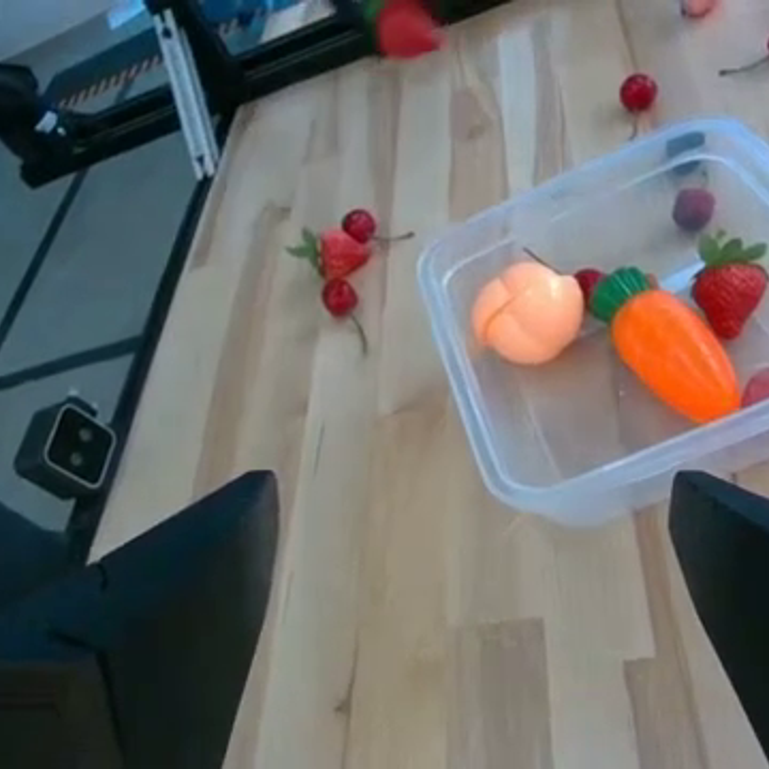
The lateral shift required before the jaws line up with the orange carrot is 0.10 meters to the right.
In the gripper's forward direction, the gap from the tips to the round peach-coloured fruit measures 0.23 meters.
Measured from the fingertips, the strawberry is 0.25 meters away.
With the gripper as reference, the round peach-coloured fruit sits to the right.
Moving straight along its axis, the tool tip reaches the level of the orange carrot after 0.19 meters.
